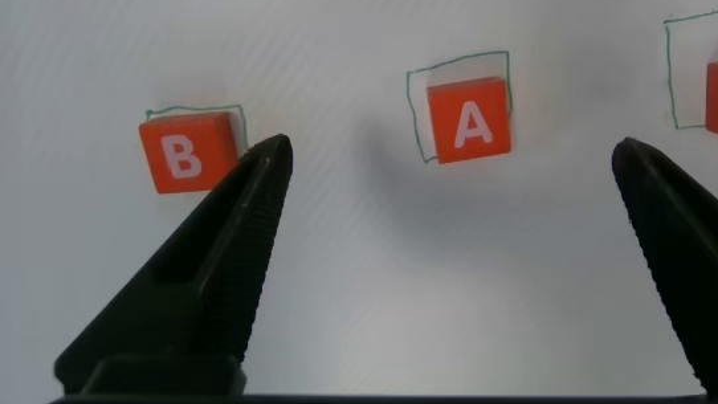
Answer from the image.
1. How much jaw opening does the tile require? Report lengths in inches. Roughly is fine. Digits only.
1
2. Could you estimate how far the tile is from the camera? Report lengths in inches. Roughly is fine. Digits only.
7
